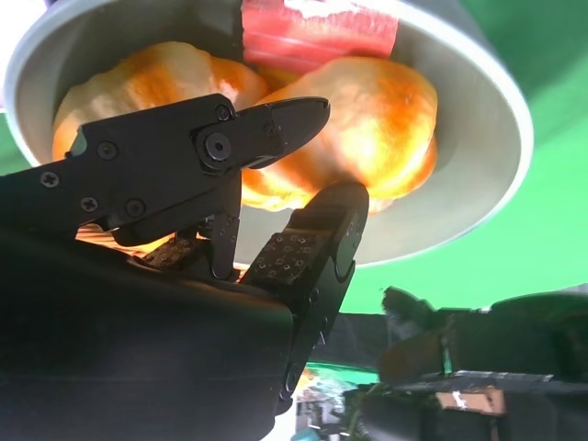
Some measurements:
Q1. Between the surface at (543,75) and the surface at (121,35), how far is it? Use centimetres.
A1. roughly 22.0 centimetres

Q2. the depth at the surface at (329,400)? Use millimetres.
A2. roughly 978 millimetres

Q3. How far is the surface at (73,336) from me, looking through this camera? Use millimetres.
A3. roughly 62 millimetres

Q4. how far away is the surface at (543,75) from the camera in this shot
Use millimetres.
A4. roughly 202 millimetres

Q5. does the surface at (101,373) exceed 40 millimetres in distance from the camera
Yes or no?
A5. yes

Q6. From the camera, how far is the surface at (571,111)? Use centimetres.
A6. roughly 22.3 centimetres

